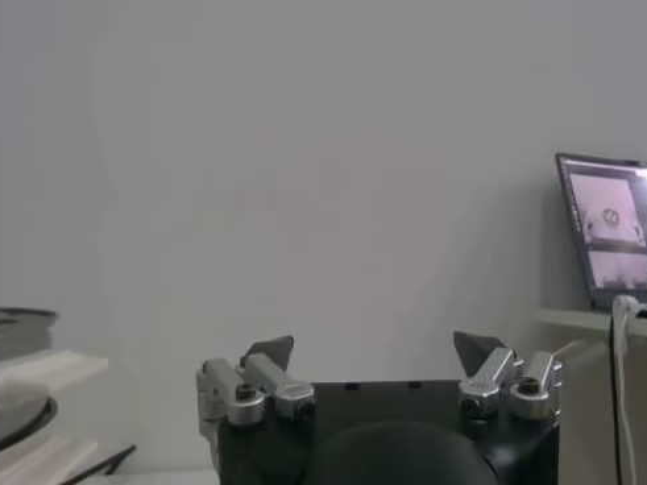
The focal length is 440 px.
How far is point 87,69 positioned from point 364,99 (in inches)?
15.57

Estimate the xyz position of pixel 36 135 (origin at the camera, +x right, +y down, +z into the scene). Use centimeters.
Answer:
(-38.4, -14.4, 62.1)

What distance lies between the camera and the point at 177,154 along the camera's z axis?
0.644 metres

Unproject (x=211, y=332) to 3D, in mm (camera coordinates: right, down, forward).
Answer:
(-155, 126, 622)

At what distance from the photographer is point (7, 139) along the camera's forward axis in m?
0.615

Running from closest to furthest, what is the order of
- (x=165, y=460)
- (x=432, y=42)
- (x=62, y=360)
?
(x=62, y=360) < (x=165, y=460) < (x=432, y=42)

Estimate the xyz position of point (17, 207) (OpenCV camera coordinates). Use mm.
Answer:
(-402, -46, 610)

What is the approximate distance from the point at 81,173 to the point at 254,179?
232mm

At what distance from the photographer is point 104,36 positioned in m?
0.637

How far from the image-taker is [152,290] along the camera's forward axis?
61.9 centimetres

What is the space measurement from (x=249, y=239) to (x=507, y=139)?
468mm

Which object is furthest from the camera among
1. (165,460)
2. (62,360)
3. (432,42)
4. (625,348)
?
(432,42)

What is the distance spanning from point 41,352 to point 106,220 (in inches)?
13.36

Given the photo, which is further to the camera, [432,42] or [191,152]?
[432,42]

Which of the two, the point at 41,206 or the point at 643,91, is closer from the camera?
the point at 41,206

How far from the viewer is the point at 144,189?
0.633 metres

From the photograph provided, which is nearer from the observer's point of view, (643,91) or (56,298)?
(56,298)

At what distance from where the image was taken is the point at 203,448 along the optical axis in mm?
599

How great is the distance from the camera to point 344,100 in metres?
0.689

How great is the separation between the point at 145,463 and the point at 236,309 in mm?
229

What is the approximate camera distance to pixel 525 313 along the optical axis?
0.690 meters

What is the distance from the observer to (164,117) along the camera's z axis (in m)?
0.645

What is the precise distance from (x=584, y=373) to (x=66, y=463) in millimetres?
693
